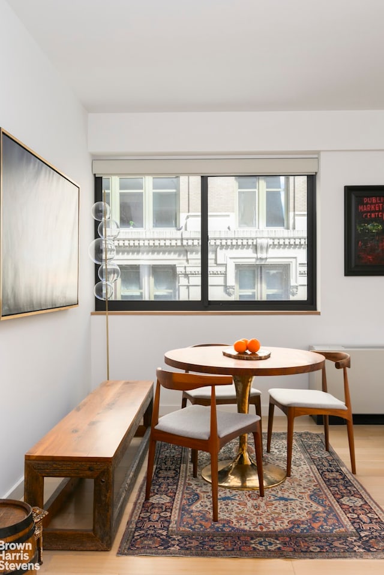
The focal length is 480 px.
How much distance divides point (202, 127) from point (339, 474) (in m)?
3.04

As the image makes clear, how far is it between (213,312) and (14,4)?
2.79 metres

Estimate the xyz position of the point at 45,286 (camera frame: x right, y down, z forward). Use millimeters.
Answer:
(-922, -6, 3020)

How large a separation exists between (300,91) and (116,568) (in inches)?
138

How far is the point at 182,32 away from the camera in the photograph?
114 inches

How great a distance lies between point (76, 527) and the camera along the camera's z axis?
2346 mm

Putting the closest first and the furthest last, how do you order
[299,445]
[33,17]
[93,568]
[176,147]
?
[93,568] → [33,17] → [299,445] → [176,147]

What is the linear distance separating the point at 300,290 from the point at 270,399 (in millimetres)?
1618

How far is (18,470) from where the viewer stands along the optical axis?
2.77 m

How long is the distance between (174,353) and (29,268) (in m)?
1.03

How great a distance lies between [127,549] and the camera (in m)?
2.15

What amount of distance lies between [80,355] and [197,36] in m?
2.58

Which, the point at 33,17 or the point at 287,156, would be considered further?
the point at 287,156

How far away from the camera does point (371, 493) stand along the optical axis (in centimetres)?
274

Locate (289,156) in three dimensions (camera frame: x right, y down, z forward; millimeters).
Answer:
(906, -1223, 4445)

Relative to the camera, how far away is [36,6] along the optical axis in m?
2.62

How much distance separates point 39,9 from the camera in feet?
8.68

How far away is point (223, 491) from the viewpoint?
275cm

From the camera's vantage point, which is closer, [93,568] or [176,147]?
[93,568]

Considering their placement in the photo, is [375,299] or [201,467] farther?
[375,299]

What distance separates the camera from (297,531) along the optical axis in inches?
90.7

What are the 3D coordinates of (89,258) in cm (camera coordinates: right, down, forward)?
(-94, -27, 438)

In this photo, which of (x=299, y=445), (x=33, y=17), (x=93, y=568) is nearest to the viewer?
(x=93, y=568)
